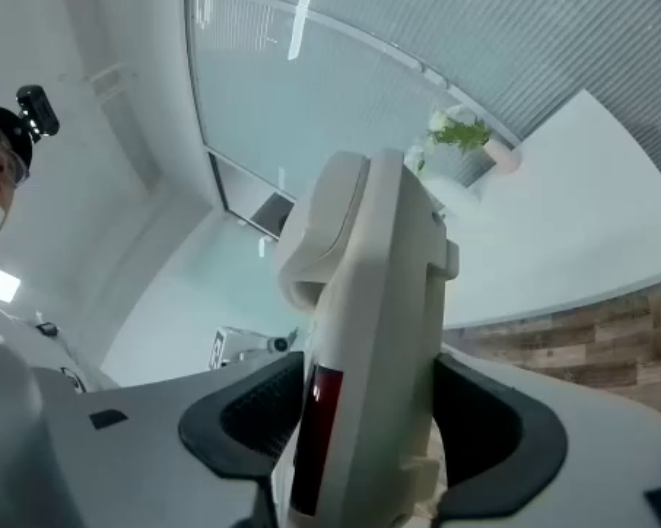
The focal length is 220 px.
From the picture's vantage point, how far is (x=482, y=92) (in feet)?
1.511

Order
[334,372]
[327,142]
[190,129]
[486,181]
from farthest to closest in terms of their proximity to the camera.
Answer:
[190,129]
[327,142]
[486,181]
[334,372]

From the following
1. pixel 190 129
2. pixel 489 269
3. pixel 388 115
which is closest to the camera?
pixel 489 269

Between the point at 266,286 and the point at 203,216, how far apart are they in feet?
3.131

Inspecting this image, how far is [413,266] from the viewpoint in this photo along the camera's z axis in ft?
0.296

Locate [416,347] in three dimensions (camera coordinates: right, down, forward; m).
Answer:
(0.035, 0.036, 0.086)

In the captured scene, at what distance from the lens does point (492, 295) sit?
383mm

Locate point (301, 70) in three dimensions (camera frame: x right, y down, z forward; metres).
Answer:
(-0.142, -0.746, 0.685)

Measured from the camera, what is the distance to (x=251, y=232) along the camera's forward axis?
7.103ft

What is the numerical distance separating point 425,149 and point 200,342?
2.031 metres

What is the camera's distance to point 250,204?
222.2 centimetres

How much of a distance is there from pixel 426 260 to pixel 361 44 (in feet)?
2.732

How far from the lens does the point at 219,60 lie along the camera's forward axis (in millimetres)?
767

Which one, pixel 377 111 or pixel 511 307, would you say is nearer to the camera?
pixel 511 307

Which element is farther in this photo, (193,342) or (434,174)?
(193,342)

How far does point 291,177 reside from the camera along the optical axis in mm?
1252

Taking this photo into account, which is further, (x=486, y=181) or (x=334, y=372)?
(x=486, y=181)

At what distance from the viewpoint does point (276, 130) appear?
3.282 feet

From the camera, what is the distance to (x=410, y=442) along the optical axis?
0.081 m

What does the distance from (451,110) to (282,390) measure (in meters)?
0.682

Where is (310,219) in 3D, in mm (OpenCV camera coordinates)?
(-9, -19, 95)

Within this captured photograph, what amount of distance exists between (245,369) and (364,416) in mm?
49

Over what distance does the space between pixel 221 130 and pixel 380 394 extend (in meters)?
1.561
